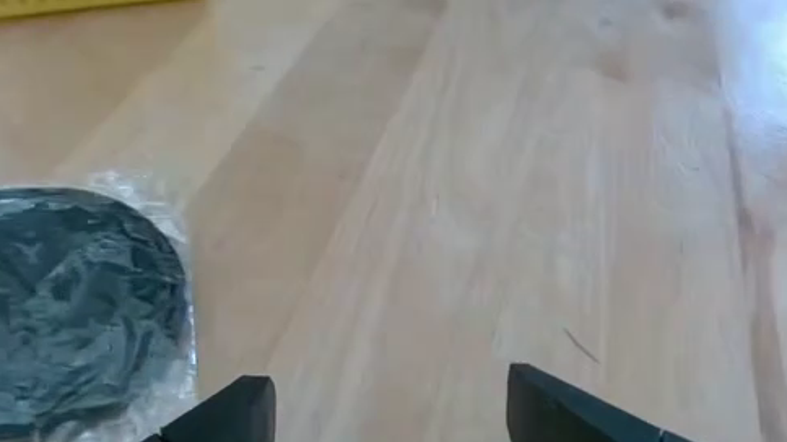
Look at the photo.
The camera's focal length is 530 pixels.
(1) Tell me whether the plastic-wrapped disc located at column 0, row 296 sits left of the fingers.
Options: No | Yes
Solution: Yes
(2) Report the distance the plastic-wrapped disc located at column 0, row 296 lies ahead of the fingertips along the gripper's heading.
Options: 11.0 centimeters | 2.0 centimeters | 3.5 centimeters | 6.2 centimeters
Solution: 3.5 centimeters
